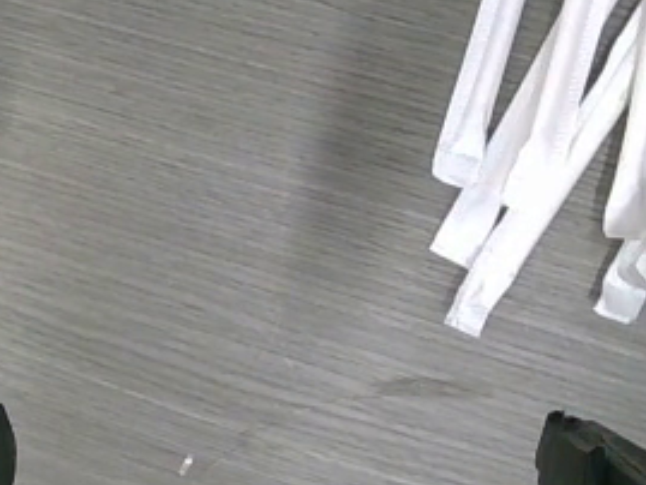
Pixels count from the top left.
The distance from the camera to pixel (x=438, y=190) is 29 centimeters.
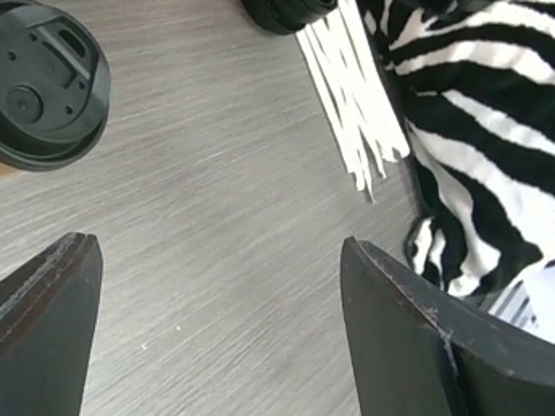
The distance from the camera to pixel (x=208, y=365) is 48 centimeters.
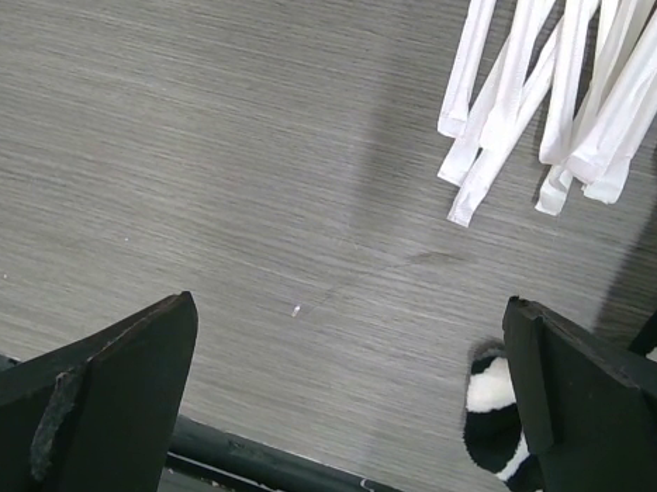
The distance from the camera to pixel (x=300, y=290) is 32 centimeters.
